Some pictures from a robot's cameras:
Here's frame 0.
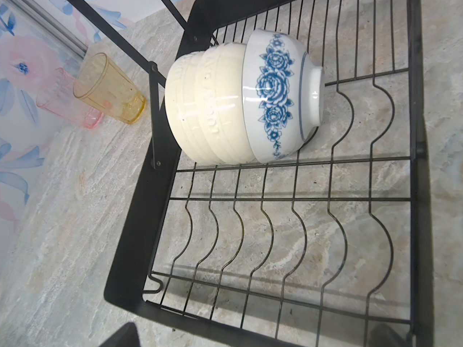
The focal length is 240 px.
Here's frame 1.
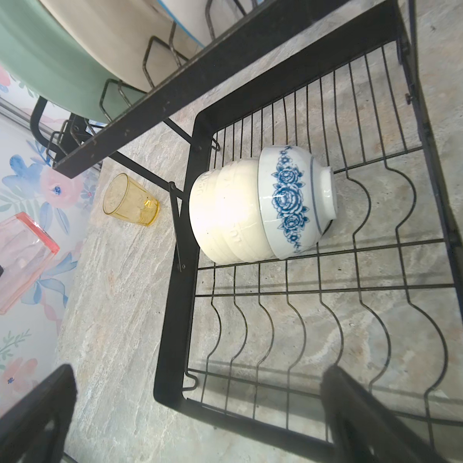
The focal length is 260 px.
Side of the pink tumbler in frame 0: left.
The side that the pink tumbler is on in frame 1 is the left.
